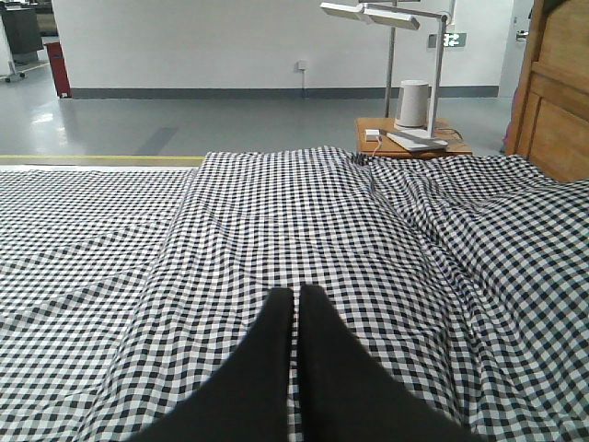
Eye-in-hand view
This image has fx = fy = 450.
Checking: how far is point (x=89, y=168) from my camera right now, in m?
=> 1.56 m
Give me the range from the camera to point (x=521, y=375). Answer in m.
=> 0.63 m
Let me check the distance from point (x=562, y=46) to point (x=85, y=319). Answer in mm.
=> 1312 mm
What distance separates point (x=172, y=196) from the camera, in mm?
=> 1309 mm
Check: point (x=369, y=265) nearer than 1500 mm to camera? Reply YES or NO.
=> YES
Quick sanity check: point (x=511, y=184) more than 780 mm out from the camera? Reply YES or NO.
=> YES
